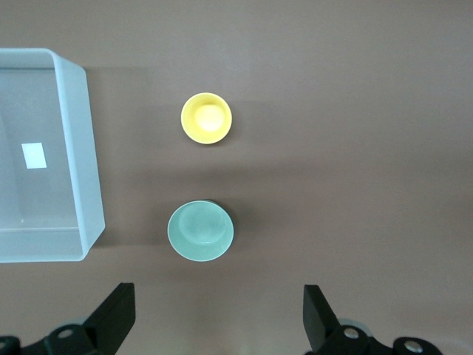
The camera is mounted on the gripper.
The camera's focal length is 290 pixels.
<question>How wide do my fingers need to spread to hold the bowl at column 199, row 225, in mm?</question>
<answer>120 millimeters</answer>
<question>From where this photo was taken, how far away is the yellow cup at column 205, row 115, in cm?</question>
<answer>51.4 centimeters</answer>
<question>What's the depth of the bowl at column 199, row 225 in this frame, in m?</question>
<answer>0.570 meters</answer>
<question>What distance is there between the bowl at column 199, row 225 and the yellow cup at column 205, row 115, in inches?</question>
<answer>8.5 inches</answer>
